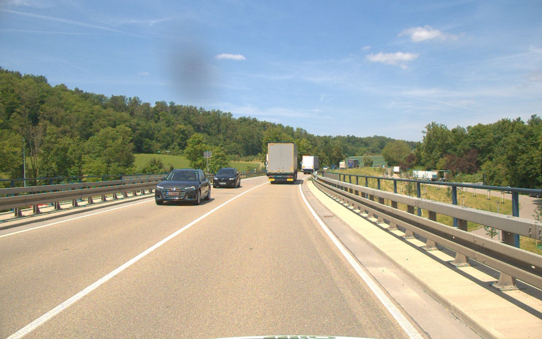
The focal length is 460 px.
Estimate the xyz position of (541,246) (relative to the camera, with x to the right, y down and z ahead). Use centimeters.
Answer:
(2486, 707, 4253)

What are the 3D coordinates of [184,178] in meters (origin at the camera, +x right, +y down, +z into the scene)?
(-4.35, 0.56, 21.85)

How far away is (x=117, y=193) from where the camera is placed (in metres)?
20.2

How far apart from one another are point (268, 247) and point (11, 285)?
4.52 metres

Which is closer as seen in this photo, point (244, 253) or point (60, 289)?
point (60, 289)

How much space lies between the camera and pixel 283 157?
1707 inches

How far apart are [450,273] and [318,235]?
457 cm

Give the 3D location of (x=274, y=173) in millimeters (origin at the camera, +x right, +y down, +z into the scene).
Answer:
(-92, 577, 43403)

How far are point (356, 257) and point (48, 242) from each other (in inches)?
243

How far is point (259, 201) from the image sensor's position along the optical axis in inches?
852

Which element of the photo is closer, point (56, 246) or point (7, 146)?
point (56, 246)

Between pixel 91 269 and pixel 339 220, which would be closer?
pixel 91 269

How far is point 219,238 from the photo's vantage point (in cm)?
1020

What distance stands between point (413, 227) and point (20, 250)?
23.8ft

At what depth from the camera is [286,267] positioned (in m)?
7.26

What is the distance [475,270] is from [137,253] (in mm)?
5653

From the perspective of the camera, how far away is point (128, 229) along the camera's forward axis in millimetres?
11531

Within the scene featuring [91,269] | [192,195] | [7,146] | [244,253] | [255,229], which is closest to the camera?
[91,269]

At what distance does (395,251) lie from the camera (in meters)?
8.07

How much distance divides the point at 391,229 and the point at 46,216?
10.0 meters

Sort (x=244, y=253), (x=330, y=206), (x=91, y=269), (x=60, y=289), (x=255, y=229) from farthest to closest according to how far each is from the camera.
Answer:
1. (x=330, y=206)
2. (x=255, y=229)
3. (x=244, y=253)
4. (x=91, y=269)
5. (x=60, y=289)

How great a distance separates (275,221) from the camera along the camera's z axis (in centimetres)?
1360

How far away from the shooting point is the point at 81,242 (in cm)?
940
